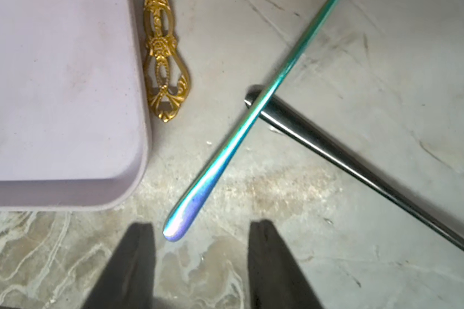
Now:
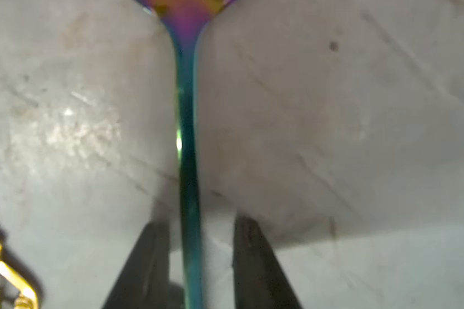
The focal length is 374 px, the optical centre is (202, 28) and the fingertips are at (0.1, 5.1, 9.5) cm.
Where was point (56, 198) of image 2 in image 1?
[209, 16]
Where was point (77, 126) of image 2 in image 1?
out of view
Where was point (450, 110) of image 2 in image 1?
out of view
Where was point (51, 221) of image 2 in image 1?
[204, 30]
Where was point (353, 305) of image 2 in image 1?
[382, 107]
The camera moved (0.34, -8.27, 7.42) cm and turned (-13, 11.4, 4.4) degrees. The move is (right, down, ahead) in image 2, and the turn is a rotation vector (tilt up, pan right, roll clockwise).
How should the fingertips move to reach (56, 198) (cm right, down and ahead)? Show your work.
Same point in image 1: (209, 16)
Lens distortion: small
Corrected for the turn = (209, 16) rotated by (13, -11.4, -4.4) degrees = (128, -70)
Shift in y = -70 - 198 = -268 px
Pixels from centre = -70 - 28 = -98 px
Depth = (focal length · move down - pixels from centre · move ahead) / shift = (374 · (-8.27) - (-98) · 7.42) / (-268) = (-3092.98 - (-727.16)) / (-268) = -2365.82 / (-268) = 8.8 cm
Right of the camera ≈ -3.4 cm
Down from the camera ≈ 3.8 cm
Offset = (right, down, depth) - fingertips = (-3.4, 3.8, 8.8) - (0.1, 5.1, 9.5) = (-3.5, -1.3, -0.7) cm
Between the fingers? maybe
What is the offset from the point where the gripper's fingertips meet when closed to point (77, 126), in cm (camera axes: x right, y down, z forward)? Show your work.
Same point in image 1: out of view, so can't triangulate
Estimated depth ≈ 8.5 cm
Right of the camera = (x - centre x) · depth / focal length = (77 - 202) · 8.5 / 374 = -2.8 cm
Down from the camera = (y - centre y) · depth / focal length = (126 - 28) · 8.5 / 374 = 2.2 cm
Offset = (right, down, depth) - fingertips = (-2.8, 2.2, 8.5) - (0.1, 5.1, 9.5) = (-2.9, -2.9, -1.0) cm
Between the fingers? no
